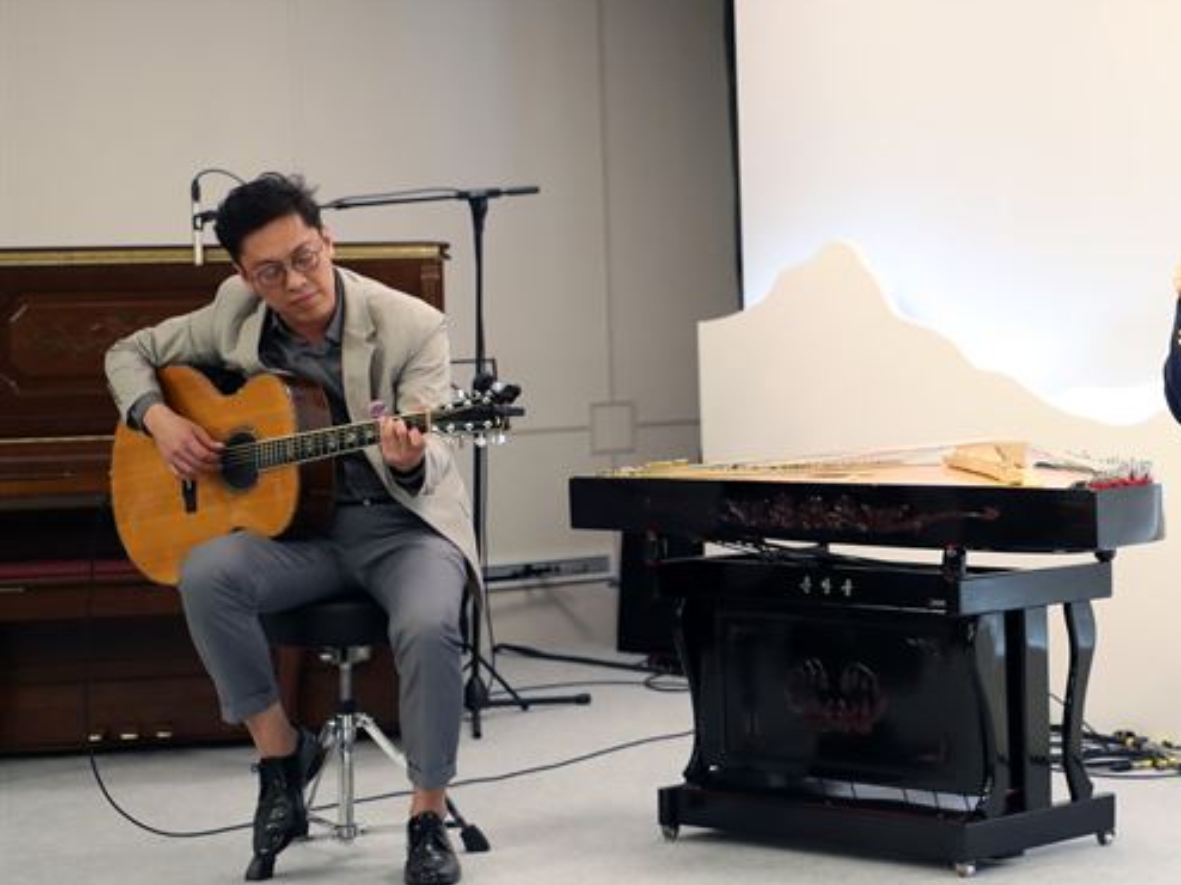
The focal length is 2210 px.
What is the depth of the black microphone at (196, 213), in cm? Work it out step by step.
Edge pixels: (195, 176), (197, 265)
Actual size across the line of sight ~ 21.2 cm
Apparent size = sqrt((197 - 195)**2 + (265 - 176)**2) = 89 px
Distance = focal length * actual size / apparent size = 2210 * 21.2 / 89 = 526.4 cm
